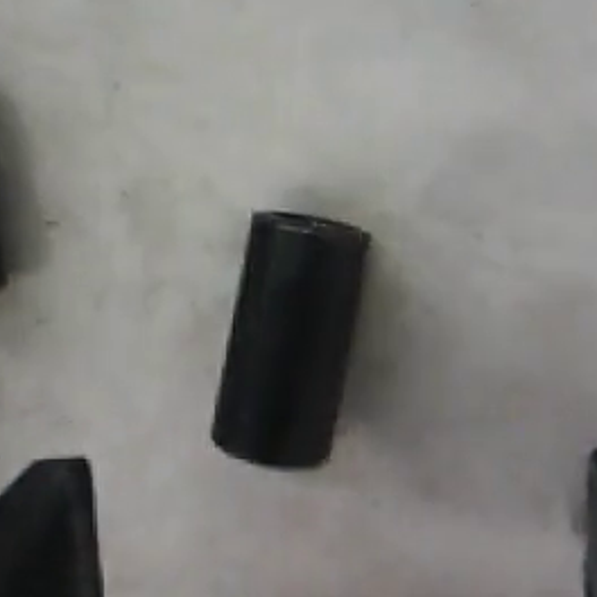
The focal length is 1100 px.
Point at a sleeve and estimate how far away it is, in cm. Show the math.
Location: (292, 340)
Endpoints: (265, 466), (315, 218)
Size in pixels = √((315 − 265)² + (466 − 218)²) = 253 px
True size ≈ 3.5 cm
Distance from the camera = focal length × true size ÷ size in pixels = 1100 × 3.5 ÷ 253 = 15.2 cm
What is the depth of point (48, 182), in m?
0.166
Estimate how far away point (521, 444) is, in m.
0.163
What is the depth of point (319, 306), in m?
0.150
